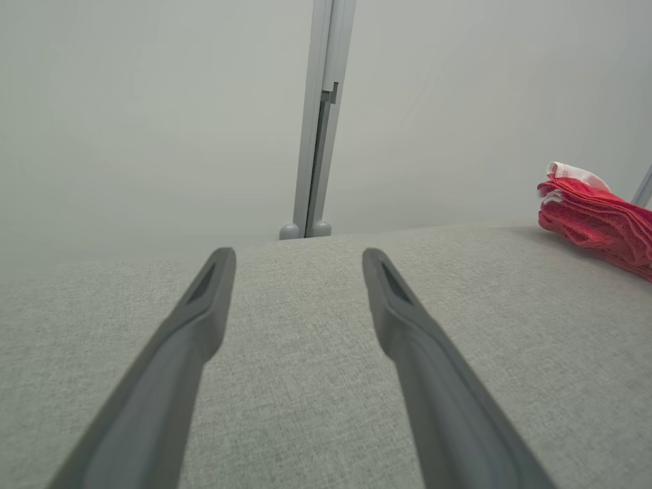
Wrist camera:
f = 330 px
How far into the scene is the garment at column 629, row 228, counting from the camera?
346 millimeters
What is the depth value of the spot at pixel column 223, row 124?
516 millimeters
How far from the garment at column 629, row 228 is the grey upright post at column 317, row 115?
445 millimeters
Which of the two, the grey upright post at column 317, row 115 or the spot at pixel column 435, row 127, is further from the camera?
The spot at pixel column 435, row 127
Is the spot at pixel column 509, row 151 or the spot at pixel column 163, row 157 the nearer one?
The spot at pixel column 163, row 157
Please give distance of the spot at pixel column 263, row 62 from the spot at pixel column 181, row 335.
521 millimeters
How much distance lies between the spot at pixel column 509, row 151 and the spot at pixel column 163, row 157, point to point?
727 millimeters
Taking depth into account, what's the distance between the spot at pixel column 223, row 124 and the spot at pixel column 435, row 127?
411 millimeters
